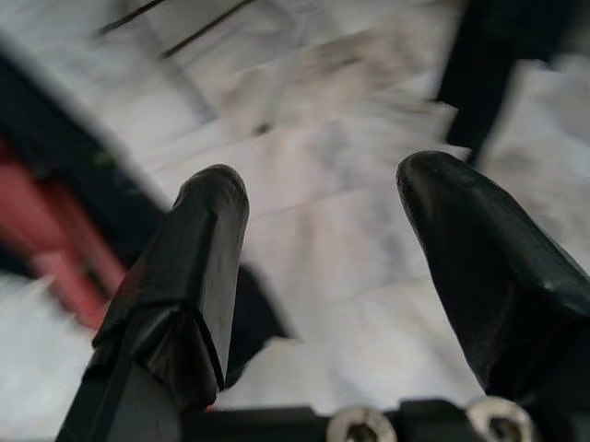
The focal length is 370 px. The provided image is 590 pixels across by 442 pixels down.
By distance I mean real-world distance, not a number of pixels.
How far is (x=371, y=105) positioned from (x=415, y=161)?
2.975 ft

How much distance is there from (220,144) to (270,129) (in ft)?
0.44

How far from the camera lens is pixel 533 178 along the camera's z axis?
2.743 feet

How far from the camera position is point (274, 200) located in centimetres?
87.9

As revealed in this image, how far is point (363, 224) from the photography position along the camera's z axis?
2.761 feet

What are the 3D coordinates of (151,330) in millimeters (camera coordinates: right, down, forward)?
(-26, 20, 65)

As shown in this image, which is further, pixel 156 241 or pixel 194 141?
pixel 194 141

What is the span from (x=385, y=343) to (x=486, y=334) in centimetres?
77.1

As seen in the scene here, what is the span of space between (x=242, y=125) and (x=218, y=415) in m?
0.97

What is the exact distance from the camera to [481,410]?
0.06m

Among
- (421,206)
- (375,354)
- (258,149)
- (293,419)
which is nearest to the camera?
(293,419)

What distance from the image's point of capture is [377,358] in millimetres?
778

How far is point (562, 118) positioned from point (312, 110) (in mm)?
593

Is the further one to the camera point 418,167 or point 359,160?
point 359,160

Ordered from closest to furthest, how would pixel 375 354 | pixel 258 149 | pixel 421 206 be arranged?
1. pixel 421 206
2. pixel 375 354
3. pixel 258 149

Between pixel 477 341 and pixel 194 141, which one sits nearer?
pixel 477 341

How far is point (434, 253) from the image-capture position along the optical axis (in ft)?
0.27

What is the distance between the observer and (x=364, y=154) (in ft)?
2.95

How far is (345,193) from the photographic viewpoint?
2.844 feet

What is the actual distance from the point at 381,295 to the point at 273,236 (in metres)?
0.27

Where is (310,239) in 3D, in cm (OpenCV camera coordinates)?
(2.7, 5.4, 84.2)

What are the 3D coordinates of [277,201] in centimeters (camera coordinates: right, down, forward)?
(-5.0, -3.5, 87.8)

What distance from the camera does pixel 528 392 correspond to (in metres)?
0.07
